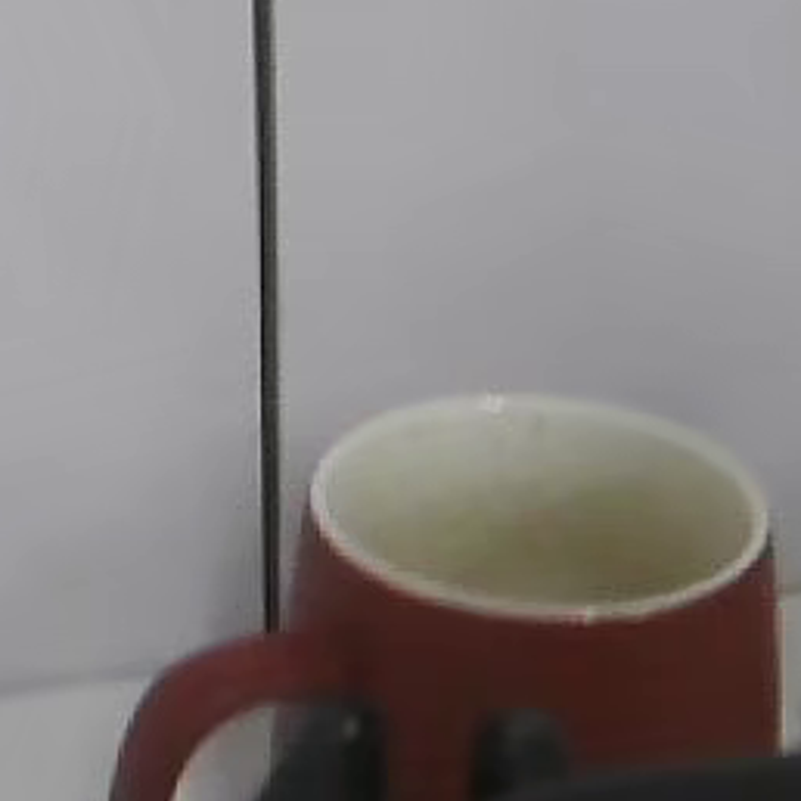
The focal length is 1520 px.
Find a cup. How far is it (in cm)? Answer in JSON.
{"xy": [551, 554], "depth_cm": 29.7}
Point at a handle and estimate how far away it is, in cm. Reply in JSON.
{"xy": [246, 675], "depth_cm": 24.4}
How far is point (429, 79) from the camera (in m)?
0.316
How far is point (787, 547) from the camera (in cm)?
39.0
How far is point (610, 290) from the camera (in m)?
0.347
